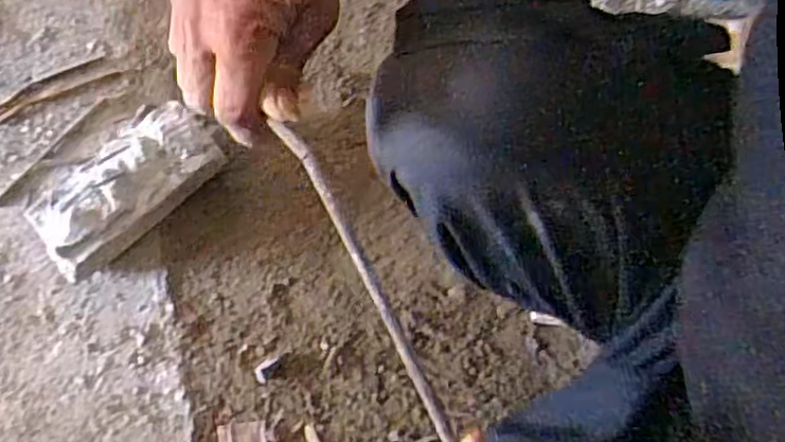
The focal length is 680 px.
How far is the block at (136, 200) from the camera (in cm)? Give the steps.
Opposite edges: (43, 246), (216, 132)
Physical span: about 20.3 cm
Span in pixels = sqrt((216 - 43)^2 + (246 - 132)^2) = 207 px
Distance from the camera = focal length * physical span / span in pixels = 680 * 20.3 / 207 = 66.7 cm
